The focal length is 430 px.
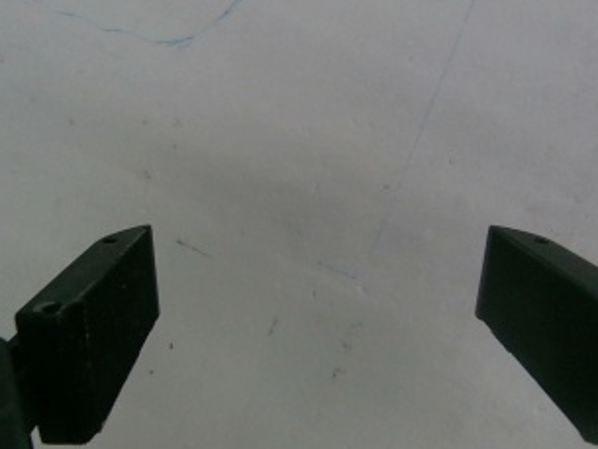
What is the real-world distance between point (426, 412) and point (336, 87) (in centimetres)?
11.7

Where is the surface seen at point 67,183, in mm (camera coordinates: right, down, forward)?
(-89, -16, 159)

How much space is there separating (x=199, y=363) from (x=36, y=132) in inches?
4.28

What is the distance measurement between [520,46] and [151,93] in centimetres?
12.6

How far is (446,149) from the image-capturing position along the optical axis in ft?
0.471

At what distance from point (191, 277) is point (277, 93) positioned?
0.240 ft

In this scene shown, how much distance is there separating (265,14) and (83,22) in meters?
0.069

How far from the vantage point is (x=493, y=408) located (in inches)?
5.79

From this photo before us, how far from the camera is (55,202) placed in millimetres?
160

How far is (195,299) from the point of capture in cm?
15.6

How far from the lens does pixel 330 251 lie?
5.90 inches

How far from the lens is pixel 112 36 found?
0.504 ft

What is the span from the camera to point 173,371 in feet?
0.521

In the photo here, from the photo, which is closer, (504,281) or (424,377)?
(504,281)

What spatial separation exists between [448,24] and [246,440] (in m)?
0.162

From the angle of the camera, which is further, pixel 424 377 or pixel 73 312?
pixel 424 377

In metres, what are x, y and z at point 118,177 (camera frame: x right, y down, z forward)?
(-0.068, -0.018, 0.156)

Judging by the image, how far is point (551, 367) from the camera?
8.0 centimetres

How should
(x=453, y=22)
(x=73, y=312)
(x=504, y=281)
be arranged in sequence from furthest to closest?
1. (x=453, y=22)
2. (x=504, y=281)
3. (x=73, y=312)

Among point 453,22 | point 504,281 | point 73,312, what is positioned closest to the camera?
point 73,312

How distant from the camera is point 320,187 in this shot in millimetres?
149

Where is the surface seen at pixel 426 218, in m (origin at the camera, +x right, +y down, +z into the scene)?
(0.043, -0.002, 0.146)

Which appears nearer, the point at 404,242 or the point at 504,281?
the point at 504,281
